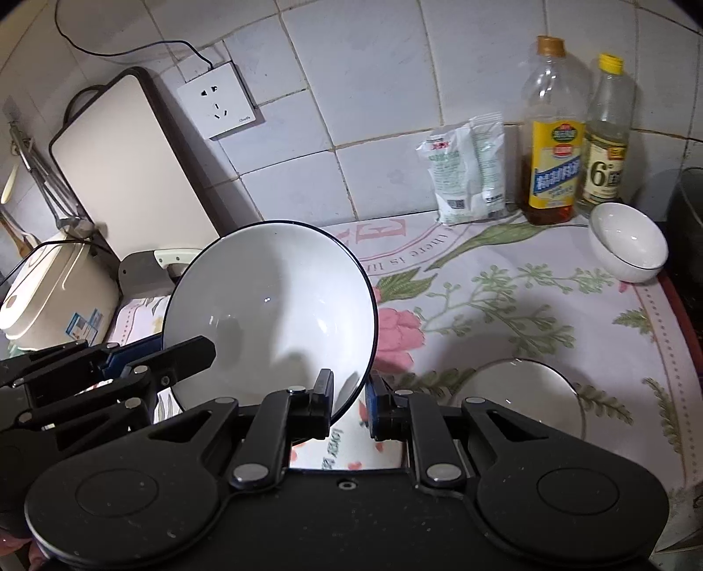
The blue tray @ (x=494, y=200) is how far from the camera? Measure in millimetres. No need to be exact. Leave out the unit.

Not visible

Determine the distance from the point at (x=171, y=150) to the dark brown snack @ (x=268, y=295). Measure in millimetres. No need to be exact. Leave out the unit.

No dark brown snack in this image

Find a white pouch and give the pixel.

(x=470, y=169)

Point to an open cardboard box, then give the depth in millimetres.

Open cardboard box not visible

